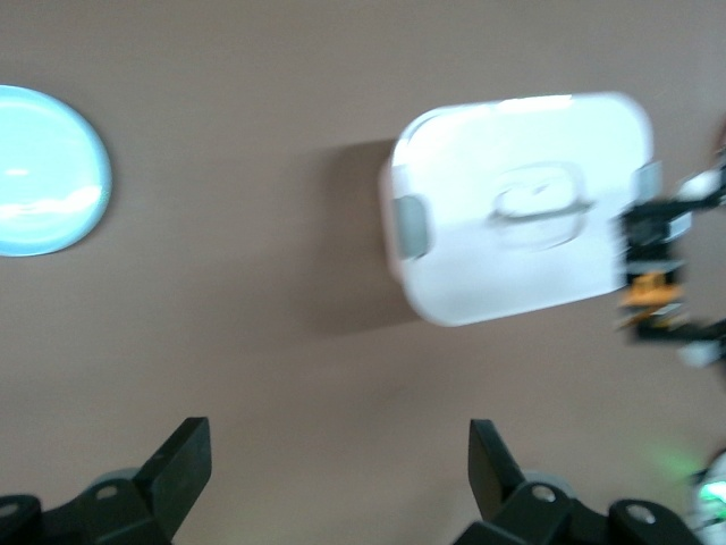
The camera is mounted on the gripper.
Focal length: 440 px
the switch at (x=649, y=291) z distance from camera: 0.211 m
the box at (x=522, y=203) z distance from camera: 0.498 m
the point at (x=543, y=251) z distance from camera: 0.512 m
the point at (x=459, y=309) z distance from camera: 0.492 m
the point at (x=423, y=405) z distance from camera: 0.668 m
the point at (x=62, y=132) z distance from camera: 0.501 m
